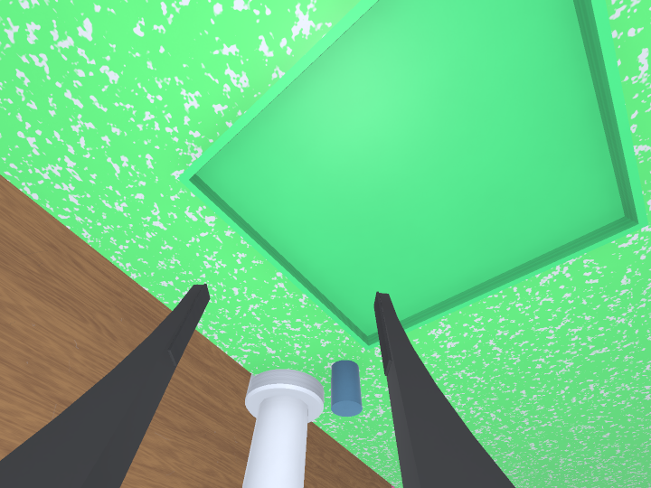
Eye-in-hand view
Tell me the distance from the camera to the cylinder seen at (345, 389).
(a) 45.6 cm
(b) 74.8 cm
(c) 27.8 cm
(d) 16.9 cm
(c) 27.8 cm

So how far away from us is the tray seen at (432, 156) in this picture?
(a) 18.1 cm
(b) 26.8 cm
(a) 18.1 cm

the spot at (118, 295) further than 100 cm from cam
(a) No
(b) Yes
(a) No

